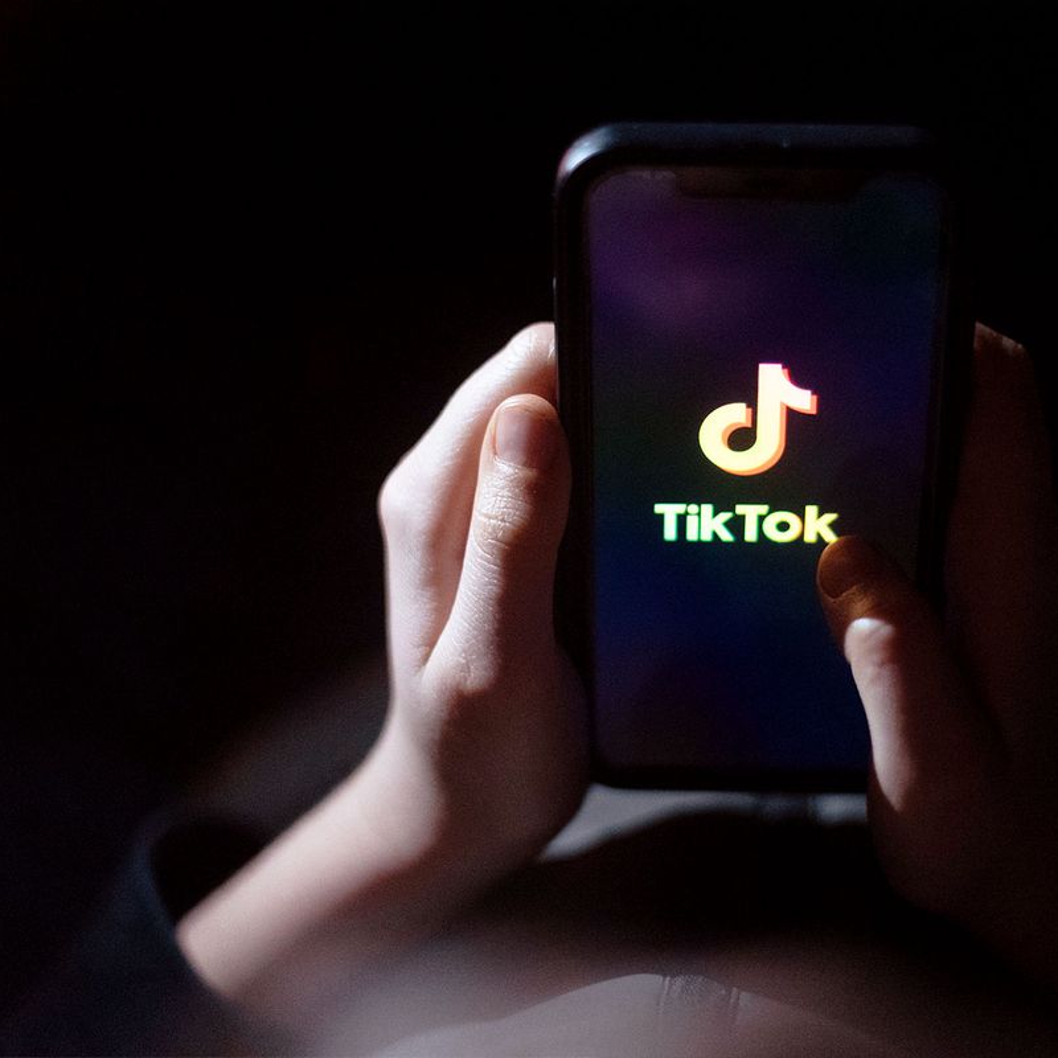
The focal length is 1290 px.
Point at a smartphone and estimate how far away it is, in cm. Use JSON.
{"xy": [741, 434], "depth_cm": 29.4}
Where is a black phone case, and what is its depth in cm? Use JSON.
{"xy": [578, 372], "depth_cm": 29.0}
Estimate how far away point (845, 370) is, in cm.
28.9
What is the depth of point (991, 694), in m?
0.295
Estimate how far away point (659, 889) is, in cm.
32.1
